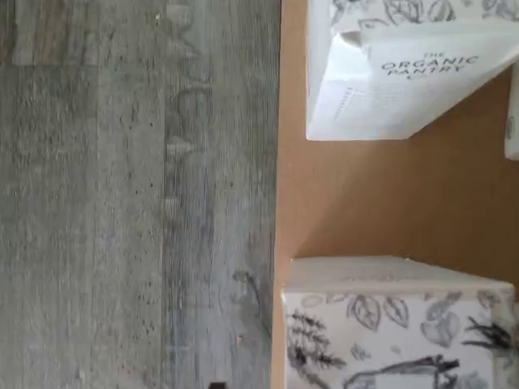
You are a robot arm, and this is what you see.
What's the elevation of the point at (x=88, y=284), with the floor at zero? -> 0.0 inches
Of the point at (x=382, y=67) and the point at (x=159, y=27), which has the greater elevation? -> the point at (x=382, y=67)
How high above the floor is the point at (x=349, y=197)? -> 2.9 inches
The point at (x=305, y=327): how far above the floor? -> 10.1 inches
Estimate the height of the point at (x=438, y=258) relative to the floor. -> 3.0 inches
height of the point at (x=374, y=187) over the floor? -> 2.9 inches
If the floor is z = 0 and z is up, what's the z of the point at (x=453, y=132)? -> 3.0 inches
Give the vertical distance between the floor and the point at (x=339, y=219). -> 2.9 inches
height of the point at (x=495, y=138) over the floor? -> 3.1 inches
